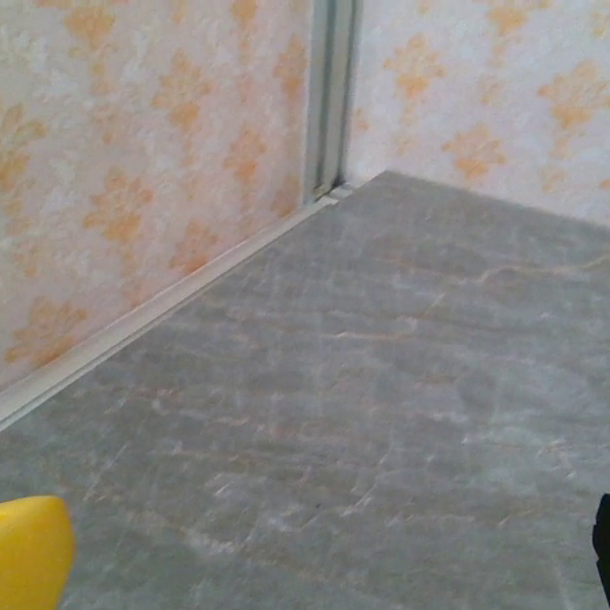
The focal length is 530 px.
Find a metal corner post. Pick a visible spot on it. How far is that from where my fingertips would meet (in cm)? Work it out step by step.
Where the fingertips would meet: at (328, 522), depth: about 9.4 cm
Metal corner post: at (332, 95), depth: about 50.7 cm
Forward = object depth - fingertip depth = 50.7 - 9.4 = 41.3 cm
Right of the fingertips: about 0.8 cm
Down from the fingertips: about -25.5 cm
Total distance = sqrt(forward^2 + right^2 + down^2) = sqrt(41.3^2 + 0.8^2 + (-25.5)^2) = 48.5 cm
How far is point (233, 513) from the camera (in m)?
0.211
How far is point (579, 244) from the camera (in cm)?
43.1
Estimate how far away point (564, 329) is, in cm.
33.0
